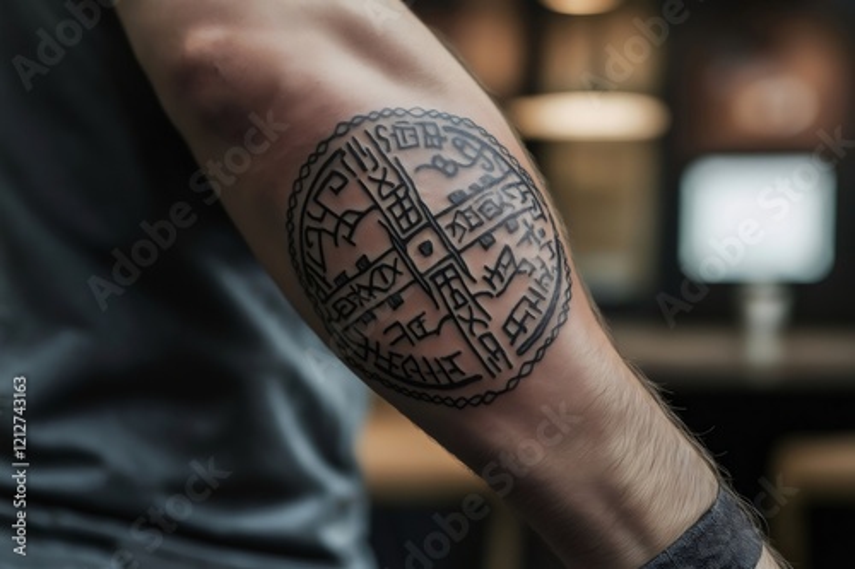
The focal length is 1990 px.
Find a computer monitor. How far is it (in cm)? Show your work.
Location: (758, 234)
Edge pixels: (754, 156), (766, 366)
Size in the image = sqrt((766 - 754)**2 + (366 - 156)**2) = 210 px
Physical size ~ 46.0 cm
Distance from the camera = focal length * physical size / size in the image = 1990 * 46.0 / 210 = 435.9 cm
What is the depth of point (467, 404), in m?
0.912
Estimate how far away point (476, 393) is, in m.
0.911
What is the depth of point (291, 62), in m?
0.906
